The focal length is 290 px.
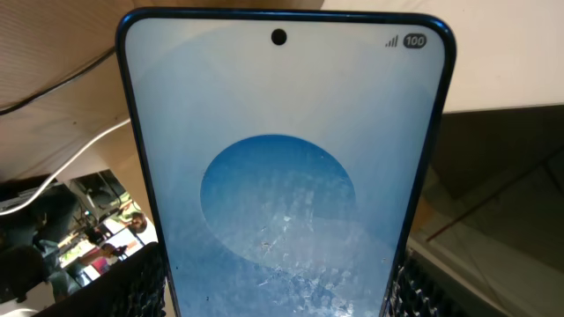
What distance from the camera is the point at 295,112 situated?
0.232 feet

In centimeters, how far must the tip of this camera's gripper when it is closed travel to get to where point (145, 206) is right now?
102.5

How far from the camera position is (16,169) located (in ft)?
1.514

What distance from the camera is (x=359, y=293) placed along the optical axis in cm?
9.2

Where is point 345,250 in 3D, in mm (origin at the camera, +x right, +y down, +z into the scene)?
(18, 28, 86)

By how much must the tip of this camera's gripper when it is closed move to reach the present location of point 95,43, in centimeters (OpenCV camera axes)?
(-19.9, -15.6, 20.6)

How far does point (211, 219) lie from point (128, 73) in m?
0.045

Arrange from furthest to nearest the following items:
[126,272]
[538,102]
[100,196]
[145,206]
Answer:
[100,196]
[145,206]
[538,102]
[126,272]

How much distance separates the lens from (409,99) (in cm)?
6.8

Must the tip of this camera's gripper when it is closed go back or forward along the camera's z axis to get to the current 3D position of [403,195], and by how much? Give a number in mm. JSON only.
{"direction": "back", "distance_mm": 18}

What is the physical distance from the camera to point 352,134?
2.84 inches

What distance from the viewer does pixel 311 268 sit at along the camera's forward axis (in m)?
0.090

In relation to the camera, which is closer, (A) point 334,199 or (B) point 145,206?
(A) point 334,199

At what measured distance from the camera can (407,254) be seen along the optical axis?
85mm

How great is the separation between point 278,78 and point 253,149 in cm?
1.9

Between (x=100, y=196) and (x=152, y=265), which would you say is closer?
(x=152, y=265)

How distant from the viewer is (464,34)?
0.402 meters

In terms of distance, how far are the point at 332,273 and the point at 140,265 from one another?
2.20 inches

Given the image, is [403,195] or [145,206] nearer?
[403,195]

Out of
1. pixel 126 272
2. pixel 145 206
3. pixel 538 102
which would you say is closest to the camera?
pixel 126 272

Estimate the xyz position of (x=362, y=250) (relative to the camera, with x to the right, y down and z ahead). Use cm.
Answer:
(2.3, 2.7, 8.5)

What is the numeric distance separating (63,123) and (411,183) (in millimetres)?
505

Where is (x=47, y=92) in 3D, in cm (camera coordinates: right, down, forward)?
(-27.1, -7.7, 32.3)

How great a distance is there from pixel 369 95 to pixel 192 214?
59mm

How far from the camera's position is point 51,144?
0.459 meters

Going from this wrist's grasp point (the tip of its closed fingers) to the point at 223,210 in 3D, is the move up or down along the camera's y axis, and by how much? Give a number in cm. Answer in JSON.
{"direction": "up", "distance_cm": 1.9}

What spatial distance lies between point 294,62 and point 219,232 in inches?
2.10
